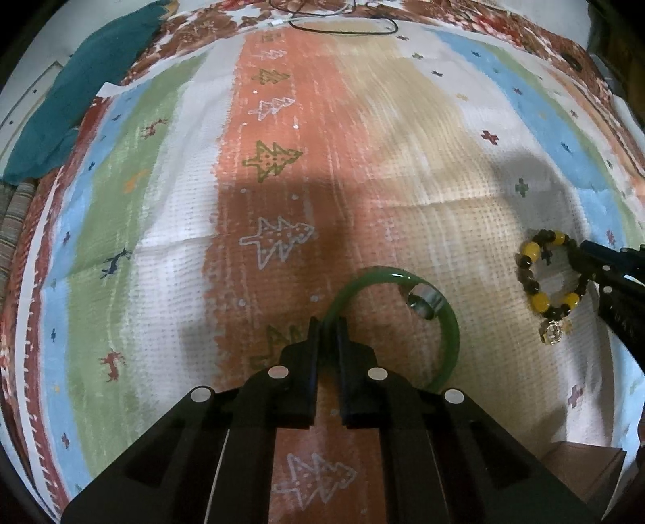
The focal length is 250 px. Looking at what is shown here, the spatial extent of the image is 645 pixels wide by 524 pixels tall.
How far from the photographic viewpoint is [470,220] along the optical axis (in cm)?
14.0

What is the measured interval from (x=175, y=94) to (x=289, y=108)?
0.187m

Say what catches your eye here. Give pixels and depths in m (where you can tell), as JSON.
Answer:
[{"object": "small silver ring", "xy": [423, 303]}, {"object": "striped cloth", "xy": [169, 194], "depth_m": 0.156}, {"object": "pale charm", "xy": [553, 333]}, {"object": "green bangle", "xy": [443, 318]}]

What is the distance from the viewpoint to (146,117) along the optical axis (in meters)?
0.207

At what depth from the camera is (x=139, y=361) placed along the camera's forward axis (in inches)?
4.57

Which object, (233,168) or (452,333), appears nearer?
(452,333)

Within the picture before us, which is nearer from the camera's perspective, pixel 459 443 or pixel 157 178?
pixel 459 443

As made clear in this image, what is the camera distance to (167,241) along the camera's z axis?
0.141m

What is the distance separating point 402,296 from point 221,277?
10.0cm

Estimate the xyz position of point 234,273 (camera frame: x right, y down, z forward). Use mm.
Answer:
(-52, 4, 131)

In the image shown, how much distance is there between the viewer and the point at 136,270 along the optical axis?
136 millimetres

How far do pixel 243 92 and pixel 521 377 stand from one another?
12.99 inches

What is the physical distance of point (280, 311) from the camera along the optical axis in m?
0.124

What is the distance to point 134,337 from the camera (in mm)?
121

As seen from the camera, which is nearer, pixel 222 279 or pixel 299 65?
pixel 222 279

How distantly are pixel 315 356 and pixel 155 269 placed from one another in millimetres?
124

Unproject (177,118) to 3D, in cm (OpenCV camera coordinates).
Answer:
(-16.0, -15.7, 19.3)

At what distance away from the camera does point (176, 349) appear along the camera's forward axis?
0.387 ft
